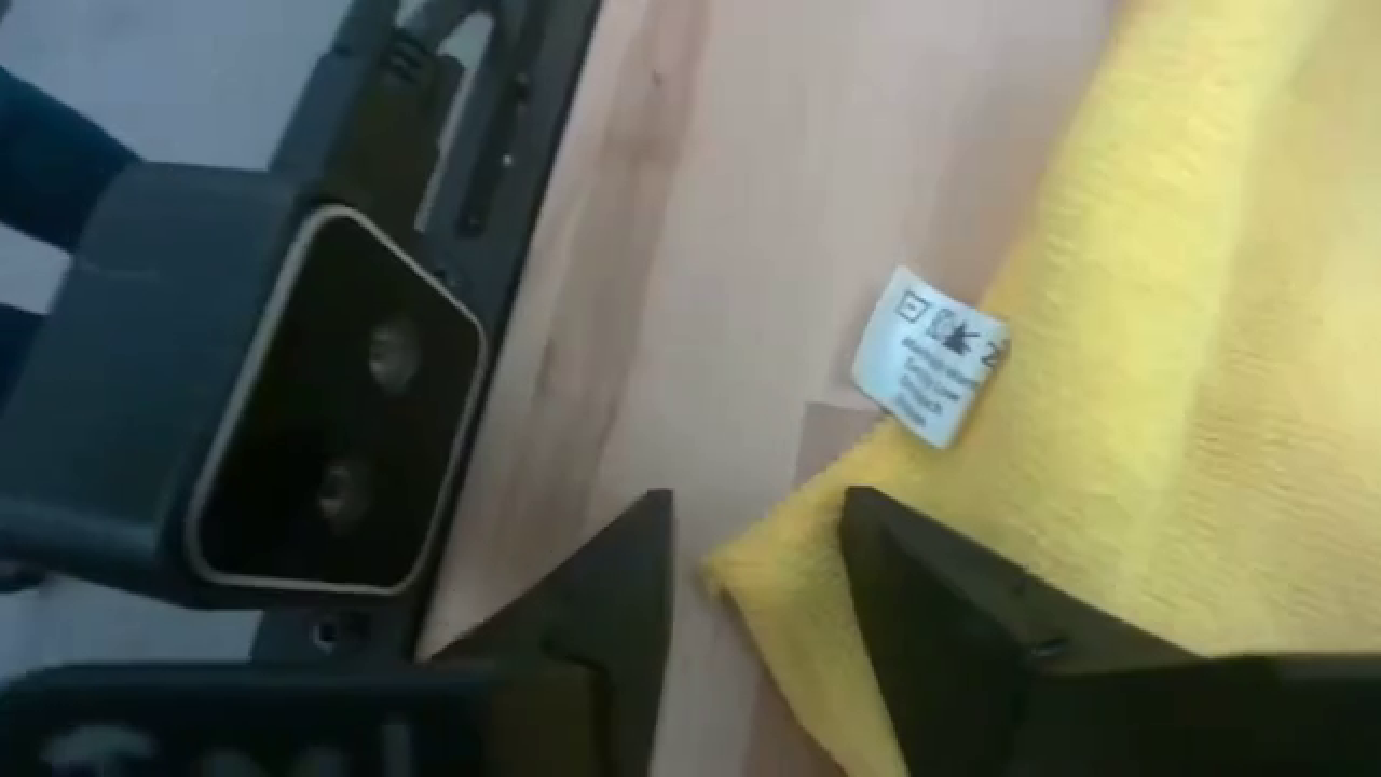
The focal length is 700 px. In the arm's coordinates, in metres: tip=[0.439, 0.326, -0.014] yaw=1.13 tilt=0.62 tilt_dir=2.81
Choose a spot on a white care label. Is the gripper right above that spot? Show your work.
White care label: pixel (931, 355)
Where the gripper would land: (761, 511)
Gap right in the image ≈ 0.025 m
Gap up in the image ≈ 0.022 m
Image right, in the arm's axes = (cos(yaw), sin(yaw)) = (cos(1.13), sin(1.13)) = (0.427, 0.904)
Image up, in the arm's axes = (-sin(yaw), cos(yaw)) = (-0.904, 0.427)
Move = gap right × image right + gap up × image up = 0.025 × (0.427, 0.904) + 0.022 × (-0.904, 0.427) = (-0.009, 0.032) m
New position = tip + move = (0.439, 0.326) + (-0.009, 0.032) = (0.430, 0.358) m
Length of the move = √((-0.009)² + 0.032²) = 0.033 m
Lined up (within 0.02 m)? 0.033 ≥ 0.02, so no
